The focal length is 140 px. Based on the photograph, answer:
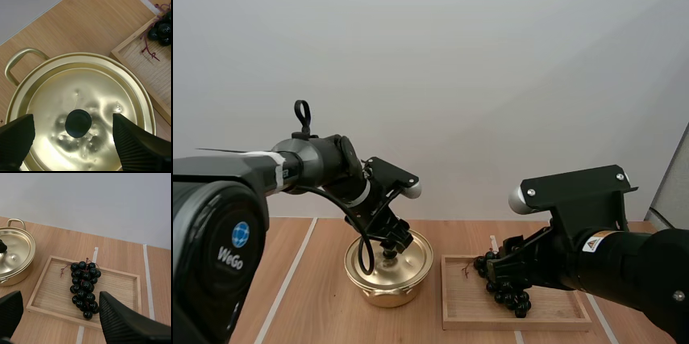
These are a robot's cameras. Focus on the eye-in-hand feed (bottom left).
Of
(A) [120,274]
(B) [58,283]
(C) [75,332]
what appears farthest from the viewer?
(A) [120,274]

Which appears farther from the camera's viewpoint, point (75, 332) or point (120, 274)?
point (120, 274)

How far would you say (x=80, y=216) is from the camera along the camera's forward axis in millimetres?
453

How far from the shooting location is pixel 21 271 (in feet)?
1.01

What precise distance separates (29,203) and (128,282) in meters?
0.40

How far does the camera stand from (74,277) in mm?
362

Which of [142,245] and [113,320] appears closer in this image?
[113,320]

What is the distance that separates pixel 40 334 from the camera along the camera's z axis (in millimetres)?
293

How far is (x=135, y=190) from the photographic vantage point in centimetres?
36.0

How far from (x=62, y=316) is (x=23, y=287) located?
13.4 centimetres

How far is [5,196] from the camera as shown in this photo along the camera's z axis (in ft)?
1.44

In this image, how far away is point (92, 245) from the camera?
1.537 ft

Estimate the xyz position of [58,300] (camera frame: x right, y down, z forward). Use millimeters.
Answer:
(-66, 102, 335)

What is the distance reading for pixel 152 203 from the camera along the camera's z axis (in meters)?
0.38

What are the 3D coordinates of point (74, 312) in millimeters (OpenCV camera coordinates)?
(-26, 127, 323)

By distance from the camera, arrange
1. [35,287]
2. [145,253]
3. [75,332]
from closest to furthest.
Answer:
[75,332] < [35,287] < [145,253]

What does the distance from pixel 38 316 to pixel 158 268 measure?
0.37 meters

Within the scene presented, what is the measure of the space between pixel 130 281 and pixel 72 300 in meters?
0.17

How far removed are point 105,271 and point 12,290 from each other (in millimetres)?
254

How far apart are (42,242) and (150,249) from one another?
0.37 meters

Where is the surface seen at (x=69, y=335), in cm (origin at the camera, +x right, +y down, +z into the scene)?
(-3.6, 17.1, 29.8)

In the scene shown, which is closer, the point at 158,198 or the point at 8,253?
the point at 8,253

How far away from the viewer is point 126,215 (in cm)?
42.0
